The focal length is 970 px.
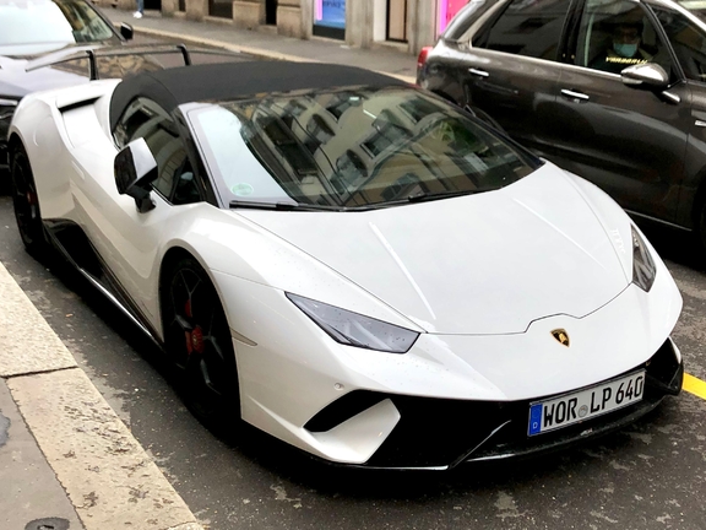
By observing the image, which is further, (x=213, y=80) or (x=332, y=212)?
(x=213, y=80)

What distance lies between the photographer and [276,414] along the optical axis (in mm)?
3263

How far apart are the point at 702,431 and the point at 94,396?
94.3 inches

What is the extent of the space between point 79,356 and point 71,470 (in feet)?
4.02

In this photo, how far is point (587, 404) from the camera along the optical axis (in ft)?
10.5

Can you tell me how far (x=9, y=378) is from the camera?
408 centimetres

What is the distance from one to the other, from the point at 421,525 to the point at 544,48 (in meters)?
4.07

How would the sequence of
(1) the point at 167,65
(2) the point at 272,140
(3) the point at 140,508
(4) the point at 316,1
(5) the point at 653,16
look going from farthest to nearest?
1. (4) the point at 316,1
2. (1) the point at 167,65
3. (5) the point at 653,16
4. (2) the point at 272,140
5. (3) the point at 140,508

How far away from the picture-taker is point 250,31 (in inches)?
782

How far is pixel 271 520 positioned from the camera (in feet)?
10.5

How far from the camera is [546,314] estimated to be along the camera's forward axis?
3.29 metres

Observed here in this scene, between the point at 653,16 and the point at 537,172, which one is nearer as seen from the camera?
the point at 537,172

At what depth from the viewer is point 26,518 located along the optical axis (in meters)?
3.08

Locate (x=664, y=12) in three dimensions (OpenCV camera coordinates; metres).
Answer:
(1.82, -1.47, 5.69)

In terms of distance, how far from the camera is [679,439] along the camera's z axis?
3641 millimetres

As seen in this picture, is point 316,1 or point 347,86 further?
point 316,1

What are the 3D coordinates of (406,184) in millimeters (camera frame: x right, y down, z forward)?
(217, -326, 3956)

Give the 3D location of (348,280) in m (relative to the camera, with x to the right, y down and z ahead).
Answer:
(-0.01, 0.05, 3.32)

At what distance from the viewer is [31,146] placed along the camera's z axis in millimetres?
5419

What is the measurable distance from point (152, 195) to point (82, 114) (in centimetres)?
133

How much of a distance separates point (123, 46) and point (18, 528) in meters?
5.96

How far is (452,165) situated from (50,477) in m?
2.04

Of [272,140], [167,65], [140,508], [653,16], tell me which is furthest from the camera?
[167,65]
